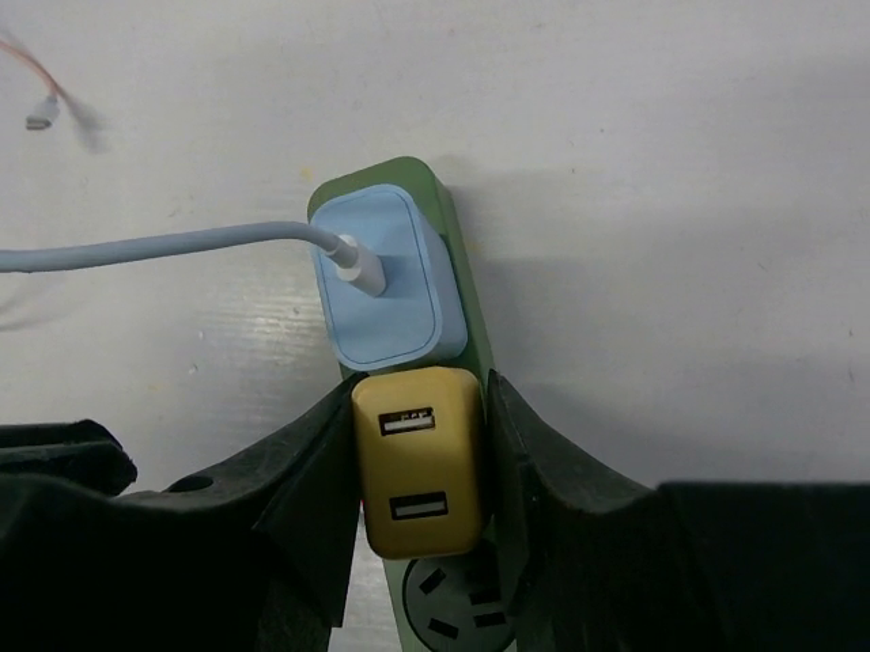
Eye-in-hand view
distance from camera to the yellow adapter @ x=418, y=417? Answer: 112 millimeters
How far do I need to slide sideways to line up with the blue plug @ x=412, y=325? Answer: 2 millimeters left
